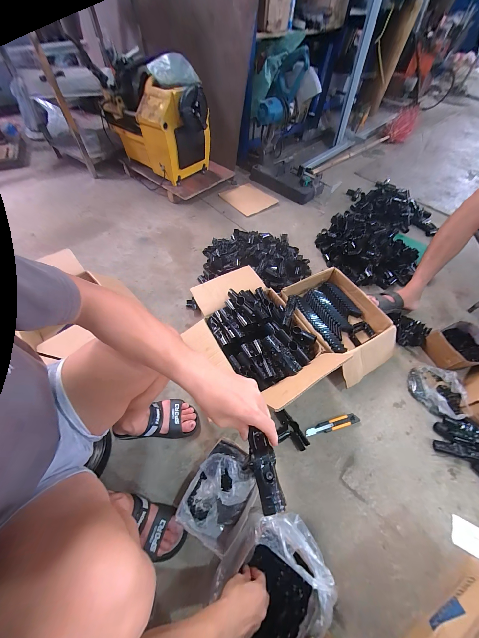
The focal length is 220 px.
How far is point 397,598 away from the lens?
1.735 ft

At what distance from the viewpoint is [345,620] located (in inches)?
20.44

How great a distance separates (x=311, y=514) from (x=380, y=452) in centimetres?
28.9

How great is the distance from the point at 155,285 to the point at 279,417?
2.442 feet

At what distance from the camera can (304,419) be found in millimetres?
737

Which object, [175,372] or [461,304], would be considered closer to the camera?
[175,372]

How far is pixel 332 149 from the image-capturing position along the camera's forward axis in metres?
1.719

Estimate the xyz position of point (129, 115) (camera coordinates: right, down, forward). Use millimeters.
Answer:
(-545, -1014, 1114)

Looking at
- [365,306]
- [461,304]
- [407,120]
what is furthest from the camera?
[407,120]

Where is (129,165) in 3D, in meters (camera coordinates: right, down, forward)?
(-0.688, -0.960, 1.403)

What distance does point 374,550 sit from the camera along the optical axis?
574 millimetres

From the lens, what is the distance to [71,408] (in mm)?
457

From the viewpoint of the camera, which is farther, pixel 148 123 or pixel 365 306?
pixel 148 123

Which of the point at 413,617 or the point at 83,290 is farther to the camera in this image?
the point at 413,617

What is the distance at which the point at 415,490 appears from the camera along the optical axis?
2.148ft

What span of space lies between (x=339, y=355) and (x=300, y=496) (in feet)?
1.327

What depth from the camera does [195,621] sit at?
1.173 ft

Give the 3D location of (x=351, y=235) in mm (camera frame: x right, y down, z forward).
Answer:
(572, -424, 1142)

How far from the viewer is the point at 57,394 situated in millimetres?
444

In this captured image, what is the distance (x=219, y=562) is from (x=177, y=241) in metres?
1.216

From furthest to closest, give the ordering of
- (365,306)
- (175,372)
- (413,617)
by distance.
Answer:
(365,306) > (413,617) > (175,372)

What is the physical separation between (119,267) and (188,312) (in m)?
0.425

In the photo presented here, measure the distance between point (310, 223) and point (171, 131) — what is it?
84.7 centimetres
